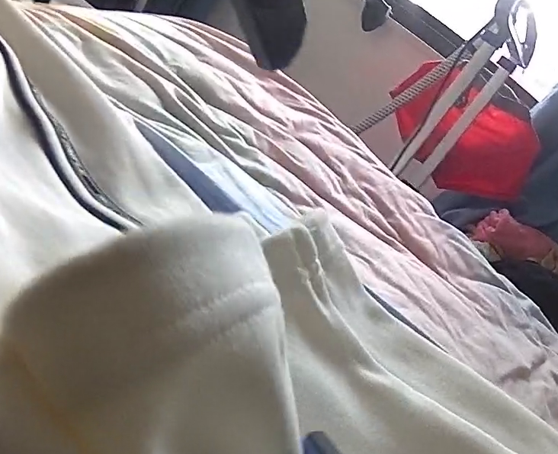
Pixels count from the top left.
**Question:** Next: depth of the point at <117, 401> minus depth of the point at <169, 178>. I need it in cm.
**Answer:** -24.4 cm

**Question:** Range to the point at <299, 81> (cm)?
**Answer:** 186.6 cm

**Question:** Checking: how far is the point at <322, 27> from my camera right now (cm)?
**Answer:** 183.3 cm

